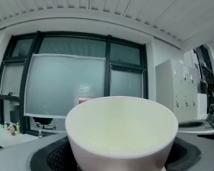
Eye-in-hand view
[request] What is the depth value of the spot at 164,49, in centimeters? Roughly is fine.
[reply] 168 centimeters.
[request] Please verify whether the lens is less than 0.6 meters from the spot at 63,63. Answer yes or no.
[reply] No.
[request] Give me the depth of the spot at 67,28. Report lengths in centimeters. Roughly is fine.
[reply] 154 centimeters.
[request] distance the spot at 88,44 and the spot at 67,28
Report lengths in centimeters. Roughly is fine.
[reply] 56 centimeters.
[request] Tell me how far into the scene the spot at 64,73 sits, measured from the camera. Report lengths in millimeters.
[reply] 1519 millimeters.
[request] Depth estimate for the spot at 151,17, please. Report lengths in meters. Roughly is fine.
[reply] 1.36 meters.
